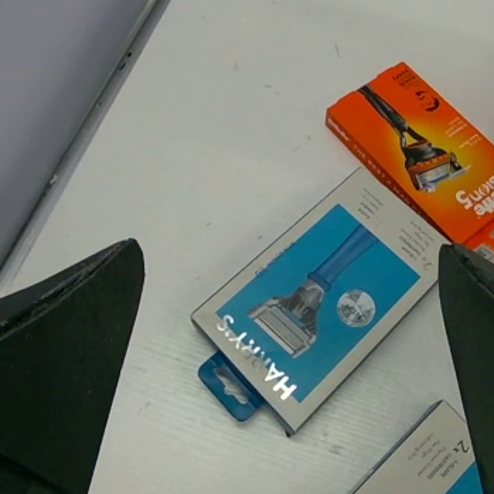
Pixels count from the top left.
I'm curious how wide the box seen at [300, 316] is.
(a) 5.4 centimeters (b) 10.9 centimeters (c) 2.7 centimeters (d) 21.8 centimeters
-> (b) 10.9 centimeters
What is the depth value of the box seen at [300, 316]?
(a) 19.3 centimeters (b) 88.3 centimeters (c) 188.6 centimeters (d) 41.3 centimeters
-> (d) 41.3 centimeters
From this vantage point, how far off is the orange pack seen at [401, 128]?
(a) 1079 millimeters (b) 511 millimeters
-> (b) 511 millimeters
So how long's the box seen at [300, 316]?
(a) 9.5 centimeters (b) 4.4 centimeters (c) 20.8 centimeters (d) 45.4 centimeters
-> (c) 20.8 centimeters
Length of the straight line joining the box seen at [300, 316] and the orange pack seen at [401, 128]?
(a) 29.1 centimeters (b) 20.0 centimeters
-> (b) 20.0 centimeters
